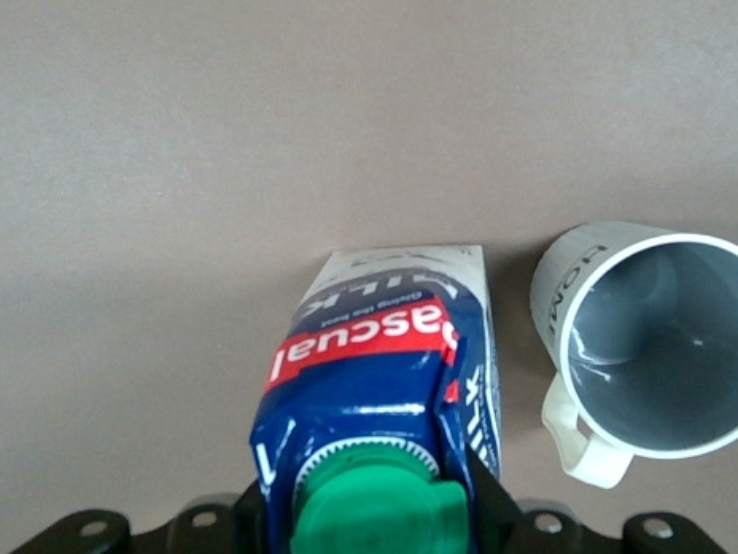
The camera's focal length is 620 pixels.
does the cup at (673, 343) exceed 20 inches in distance from the camera
a) No
b) Yes
a
From where the camera stands, is the spot at (562, 207) or the spot at (56, 545) closer?
a) the spot at (56, 545)
b) the spot at (562, 207)
a
Tell me which of the spot at (686, 69) and the carton at (385, 355) sits nearer to the lens.
a) the spot at (686, 69)
b) the carton at (385, 355)
b
Compute the depth of the spot at (295, 408) in camera coordinates.
a) 5 inches
b) 23 inches
c) 11 inches
a
I'd like the distance from the camera to the spot at (69, 199).
a) 24 inches
b) 13 inches
b
